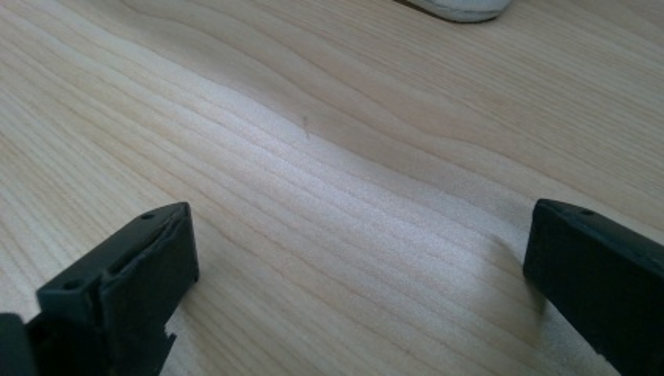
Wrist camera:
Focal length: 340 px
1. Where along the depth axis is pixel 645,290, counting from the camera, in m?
0.056
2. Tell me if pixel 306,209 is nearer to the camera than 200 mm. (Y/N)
Y.
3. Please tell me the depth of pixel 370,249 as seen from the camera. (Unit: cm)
9.9
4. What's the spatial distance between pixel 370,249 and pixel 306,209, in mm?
23
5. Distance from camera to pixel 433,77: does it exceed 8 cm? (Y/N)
Y.
